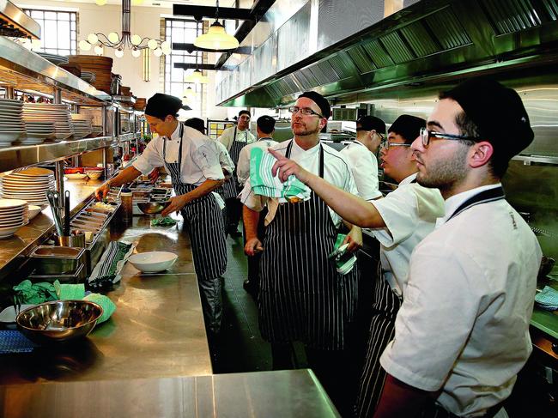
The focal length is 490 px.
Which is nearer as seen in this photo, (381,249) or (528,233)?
(528,233)

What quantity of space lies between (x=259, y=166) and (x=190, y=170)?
5.37 feet

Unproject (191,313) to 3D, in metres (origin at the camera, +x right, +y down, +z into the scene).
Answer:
(-0.37, 0.45, 2.13)

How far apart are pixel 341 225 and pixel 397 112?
251 cm

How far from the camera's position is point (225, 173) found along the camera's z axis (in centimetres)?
638

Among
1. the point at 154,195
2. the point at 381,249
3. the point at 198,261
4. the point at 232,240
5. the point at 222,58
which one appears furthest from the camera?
the point at 222,58

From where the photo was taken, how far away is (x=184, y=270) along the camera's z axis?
9.17ft

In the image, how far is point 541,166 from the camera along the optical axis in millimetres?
3314

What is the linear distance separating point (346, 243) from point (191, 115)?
60.6ft

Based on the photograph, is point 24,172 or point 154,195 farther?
point 154,195

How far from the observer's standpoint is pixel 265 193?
2.47 m

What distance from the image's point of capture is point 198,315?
2.12 m

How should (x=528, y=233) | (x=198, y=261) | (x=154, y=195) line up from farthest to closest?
1. (x=154, y=195)
2. (x=198, y=261)
3. (x=528, y=233)

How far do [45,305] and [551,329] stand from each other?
1.98 meters

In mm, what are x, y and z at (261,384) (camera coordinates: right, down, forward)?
(-48, 481, 1353)

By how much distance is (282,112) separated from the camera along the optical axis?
10445mm

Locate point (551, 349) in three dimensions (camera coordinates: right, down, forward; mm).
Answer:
(1092, 564, 1981)

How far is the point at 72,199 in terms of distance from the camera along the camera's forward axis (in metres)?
3.66

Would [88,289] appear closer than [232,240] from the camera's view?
Yes

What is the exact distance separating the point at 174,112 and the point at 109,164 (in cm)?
208

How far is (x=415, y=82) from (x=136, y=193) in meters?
2.82

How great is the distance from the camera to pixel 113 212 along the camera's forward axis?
148 inches

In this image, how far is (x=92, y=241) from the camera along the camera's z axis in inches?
111
